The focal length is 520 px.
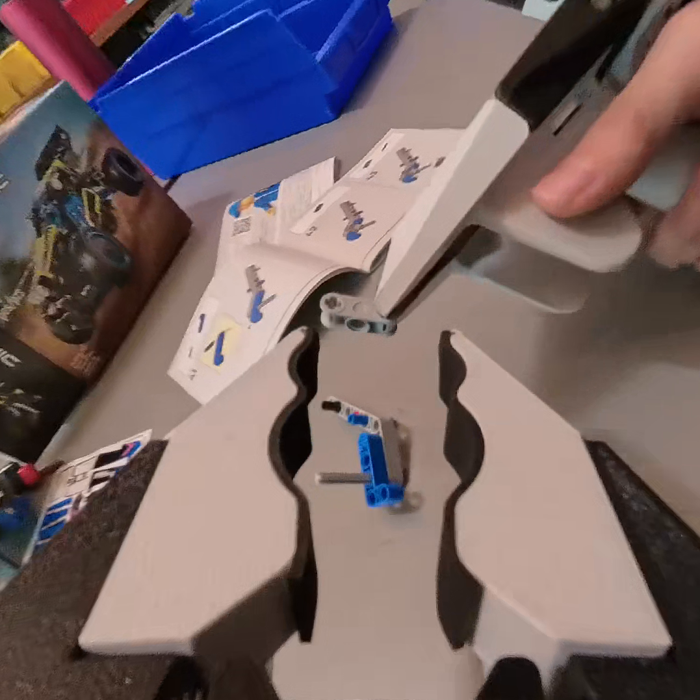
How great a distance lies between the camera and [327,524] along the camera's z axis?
0.730 feet

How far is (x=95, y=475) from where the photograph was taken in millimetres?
337

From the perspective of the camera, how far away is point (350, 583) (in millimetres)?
199

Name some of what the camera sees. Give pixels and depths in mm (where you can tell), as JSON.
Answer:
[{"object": "lego box", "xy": [13, 253], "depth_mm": 380}, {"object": "sticker sheet", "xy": [95, 476]}, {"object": "open instruction booklet", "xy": [297, 239], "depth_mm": 381}]

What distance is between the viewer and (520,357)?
22.8 cm

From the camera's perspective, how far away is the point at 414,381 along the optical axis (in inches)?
9.86

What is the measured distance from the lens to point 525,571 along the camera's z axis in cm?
6.8

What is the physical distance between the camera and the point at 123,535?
0.252 ft

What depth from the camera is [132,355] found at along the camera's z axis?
415mm
